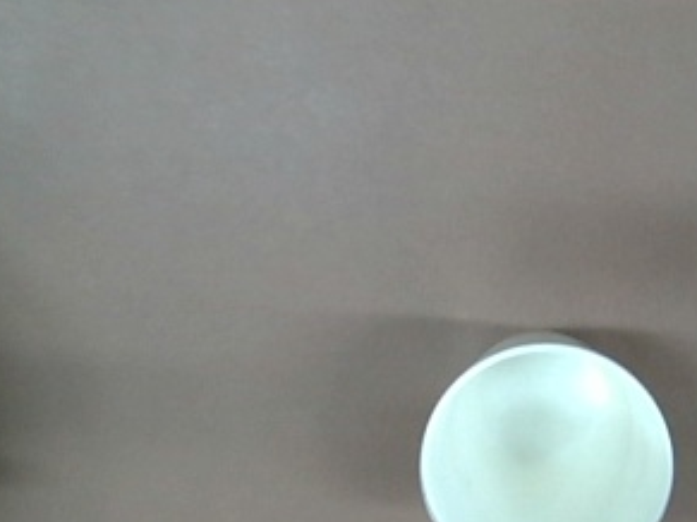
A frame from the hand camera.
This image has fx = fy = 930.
**Camera-to-spot at (298, 451) range (cm)? Format: JSON**
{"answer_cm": 37.3}

**Where along the depth axis is the spot at (504, 41), counting from the camera (cm)? Format: JSON**
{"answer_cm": 34.3}

**Please determine how far apart the spot at (504, 41) and the spot at (350, 195) are. I need it in cm. Format: JSON**
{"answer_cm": 8.1}

**From the camera's point of view, is the spot at (580, 13) more than 20 cm away? Format: JSON**
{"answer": true}

**Range to the spot at (350, 195) (cm)? Format: JSON**
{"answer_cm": 35.9}

**What's the range from the camera to the spot at (353, 425) (cm)? Format: JSON**
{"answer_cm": 36.8}

